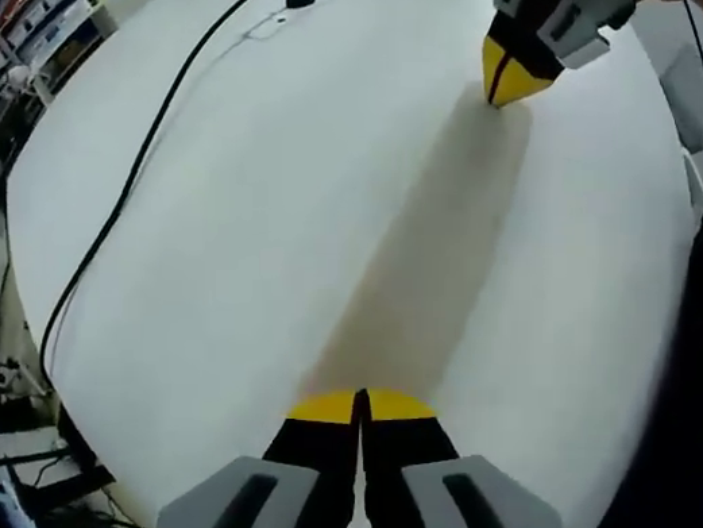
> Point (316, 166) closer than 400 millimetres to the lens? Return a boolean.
True
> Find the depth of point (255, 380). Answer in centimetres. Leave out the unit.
15.5
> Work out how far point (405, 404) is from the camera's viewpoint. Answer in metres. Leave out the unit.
0.088
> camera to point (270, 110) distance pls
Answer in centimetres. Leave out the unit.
19.9
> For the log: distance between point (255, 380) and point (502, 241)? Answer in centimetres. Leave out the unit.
17.6
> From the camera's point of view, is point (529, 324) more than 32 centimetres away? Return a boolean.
False
